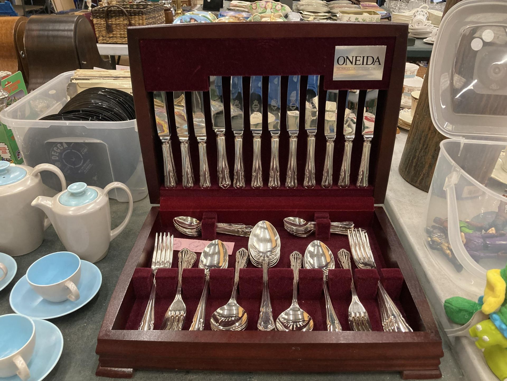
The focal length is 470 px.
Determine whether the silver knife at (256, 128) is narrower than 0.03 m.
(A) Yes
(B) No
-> (A) Yes
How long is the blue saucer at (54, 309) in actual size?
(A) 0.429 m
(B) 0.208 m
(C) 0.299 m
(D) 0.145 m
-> (D) 0.145 m
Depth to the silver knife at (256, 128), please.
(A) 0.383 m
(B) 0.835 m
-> (B) 0.835 m
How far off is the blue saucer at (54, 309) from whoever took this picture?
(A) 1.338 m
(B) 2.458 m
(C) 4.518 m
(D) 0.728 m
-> (D) 0.728 m
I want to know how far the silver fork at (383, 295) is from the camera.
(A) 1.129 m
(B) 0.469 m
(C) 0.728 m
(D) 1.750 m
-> (C) 0.728 m
